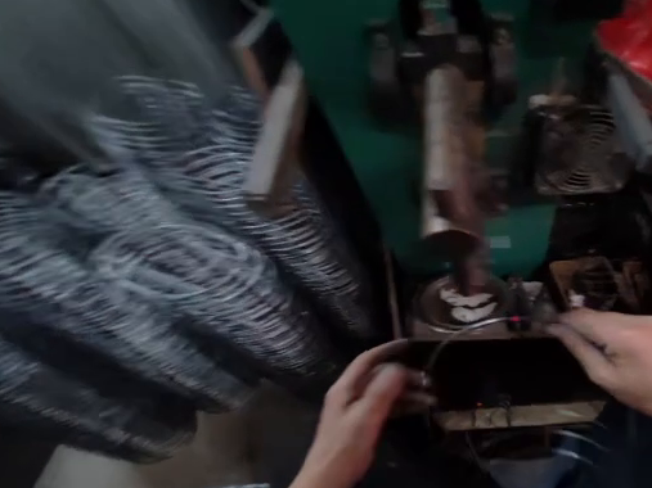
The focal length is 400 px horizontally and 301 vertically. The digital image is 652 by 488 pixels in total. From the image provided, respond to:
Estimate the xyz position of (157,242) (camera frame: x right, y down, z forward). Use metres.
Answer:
(-0.221, 0.005, 0.742)

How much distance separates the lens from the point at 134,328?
0.853m

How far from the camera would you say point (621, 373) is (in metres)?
0.196

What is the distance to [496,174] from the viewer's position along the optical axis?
2.055ft

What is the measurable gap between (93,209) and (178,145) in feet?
0.601

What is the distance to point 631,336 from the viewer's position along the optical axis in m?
0.195

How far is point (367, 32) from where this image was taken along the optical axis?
0.505m

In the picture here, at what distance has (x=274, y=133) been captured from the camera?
51.3 cm

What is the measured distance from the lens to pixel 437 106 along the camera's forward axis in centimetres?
39.1

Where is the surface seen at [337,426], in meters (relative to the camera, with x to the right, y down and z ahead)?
(0.005, 0.184, 0.310)

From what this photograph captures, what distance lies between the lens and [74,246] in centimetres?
78.1

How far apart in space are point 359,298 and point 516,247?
1.233ft

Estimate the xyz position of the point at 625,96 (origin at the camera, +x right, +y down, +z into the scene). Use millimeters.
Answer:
(290, -205, 361)

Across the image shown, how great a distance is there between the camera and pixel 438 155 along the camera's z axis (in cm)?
32.7
